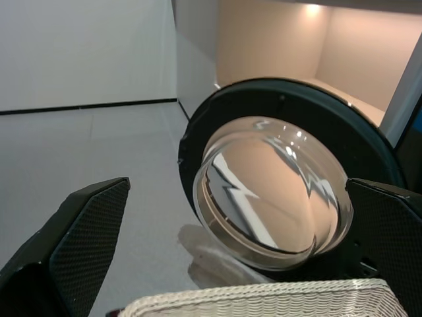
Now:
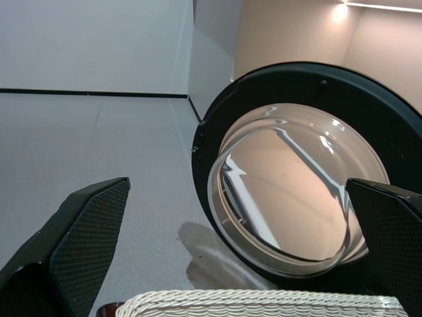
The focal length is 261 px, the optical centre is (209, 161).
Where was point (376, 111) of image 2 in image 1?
[328, 120]
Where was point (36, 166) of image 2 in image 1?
[37, 185]
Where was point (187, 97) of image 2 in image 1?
[177, 100]
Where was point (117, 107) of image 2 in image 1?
[109, 118]
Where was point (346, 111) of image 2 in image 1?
[304, 121]
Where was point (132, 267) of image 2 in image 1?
[137, 272]
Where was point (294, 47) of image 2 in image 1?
[272, 45]
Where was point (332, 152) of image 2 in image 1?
[296, 160]
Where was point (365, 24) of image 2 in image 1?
[339, 15]
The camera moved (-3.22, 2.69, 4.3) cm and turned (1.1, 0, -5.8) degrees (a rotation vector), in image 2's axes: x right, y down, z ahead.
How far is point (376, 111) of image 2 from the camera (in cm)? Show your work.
Match in image 1: (328, 120)
Lens distortion: small
Corrected for the turn = (328, 120) rotated by (-1.1, 0, 5.8) degrees = (331, 137)
Shift in x = 331 - 376 = -45 px
Pixels from centre = 331 - 209 = 122 px
Depth = (focal length · move right - pixels from centre · move ahead) / shift = (261 · (-3.22) - 122 · 4.3) / (-45) = (-840.42 - 524.6) / (-45) = -1365.02 / (-45) = 30.3 cm
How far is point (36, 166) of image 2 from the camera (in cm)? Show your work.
Match in image 1: (37, 185)
Lens distortion: small
Corrected for the turn = (37, 185) rotated by (-1.1, 0, 5.8) degrees = (35, 173)
Shift in y = 173 - 166 = 7 px, too small to triangulate
Estimated depth ≈ 97.0 cm
